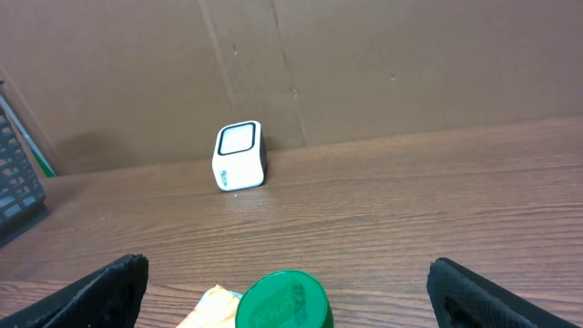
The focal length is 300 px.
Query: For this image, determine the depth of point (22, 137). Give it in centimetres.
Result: 87.5 centimeters
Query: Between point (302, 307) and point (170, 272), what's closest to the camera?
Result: point (302, 307)
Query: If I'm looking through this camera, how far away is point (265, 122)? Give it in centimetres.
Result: 65.3 centimeters
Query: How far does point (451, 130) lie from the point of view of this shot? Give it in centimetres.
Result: 55.4 centimeters
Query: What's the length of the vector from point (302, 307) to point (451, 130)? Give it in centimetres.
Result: 49.0 centimeters
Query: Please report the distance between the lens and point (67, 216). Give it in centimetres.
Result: 61.2 centimeters
